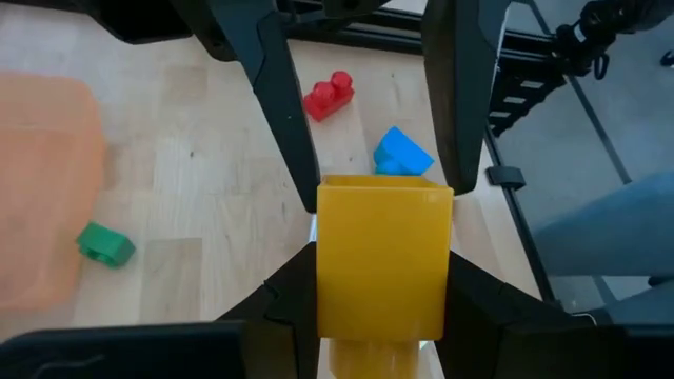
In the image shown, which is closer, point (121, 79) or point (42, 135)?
point (42, 135)

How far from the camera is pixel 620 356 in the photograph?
0.119ft

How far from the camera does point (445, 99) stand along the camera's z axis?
0.308 ft

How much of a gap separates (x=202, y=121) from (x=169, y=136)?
0.128ft

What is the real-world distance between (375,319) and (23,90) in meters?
0.36

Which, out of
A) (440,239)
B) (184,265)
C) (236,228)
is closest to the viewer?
(440,239)

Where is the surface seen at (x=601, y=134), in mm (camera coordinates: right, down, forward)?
(1597, -359, 2056)

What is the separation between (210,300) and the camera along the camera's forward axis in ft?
0.99

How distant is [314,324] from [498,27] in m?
0.09

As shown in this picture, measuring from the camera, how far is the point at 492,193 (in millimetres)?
446

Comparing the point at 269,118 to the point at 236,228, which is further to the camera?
the point at 236,228

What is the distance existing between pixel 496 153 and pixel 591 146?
1.97 meters

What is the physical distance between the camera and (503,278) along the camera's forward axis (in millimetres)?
392

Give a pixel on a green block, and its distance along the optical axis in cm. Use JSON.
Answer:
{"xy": [103, 242], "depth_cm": 27.0}

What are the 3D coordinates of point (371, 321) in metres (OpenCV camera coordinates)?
(0.008, 0.031, 0.082)

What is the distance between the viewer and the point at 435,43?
10.5cm

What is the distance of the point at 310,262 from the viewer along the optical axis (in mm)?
88

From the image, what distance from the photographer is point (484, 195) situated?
440mm
